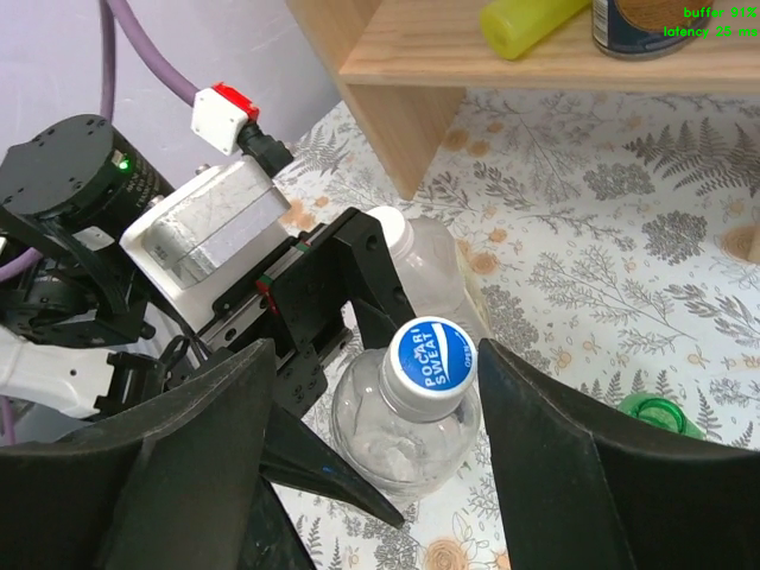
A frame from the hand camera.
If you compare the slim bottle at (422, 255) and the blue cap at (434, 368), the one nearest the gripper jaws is the blue cap.
